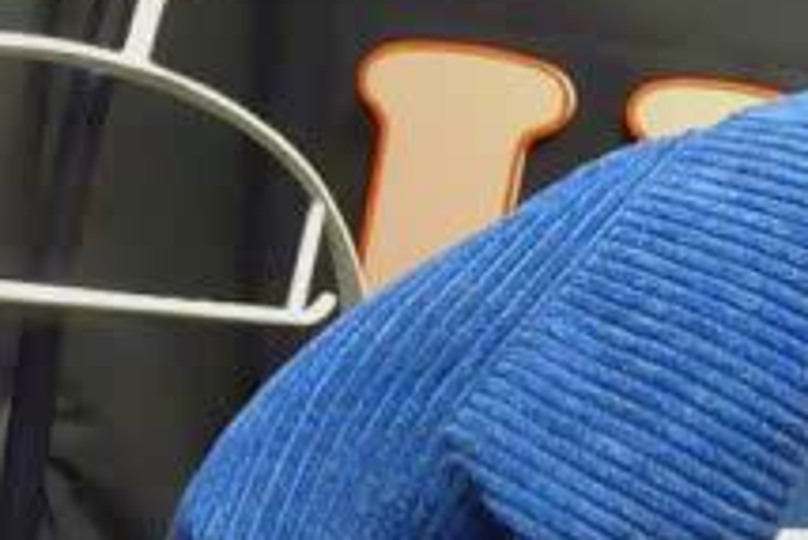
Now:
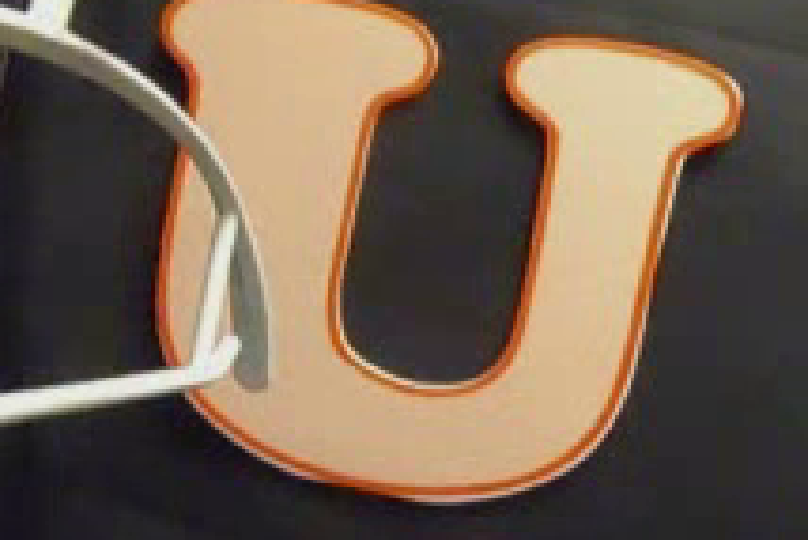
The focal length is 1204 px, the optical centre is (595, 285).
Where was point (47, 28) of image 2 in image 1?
[139, 64]
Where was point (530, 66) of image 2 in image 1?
[646, 103]
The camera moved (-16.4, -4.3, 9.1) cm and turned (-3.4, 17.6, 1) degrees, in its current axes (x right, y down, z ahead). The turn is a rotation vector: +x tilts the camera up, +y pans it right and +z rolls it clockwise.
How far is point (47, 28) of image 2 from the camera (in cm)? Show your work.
Match in image 1: (139, 64)
Lens distortion: too large to triangulate
Depth ≈ 23.8 cm
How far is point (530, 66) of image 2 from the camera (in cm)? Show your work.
Match in image 1: (646, 103)
Lens distortion: too large to triangulate
Depth ≈ 64.8 cm
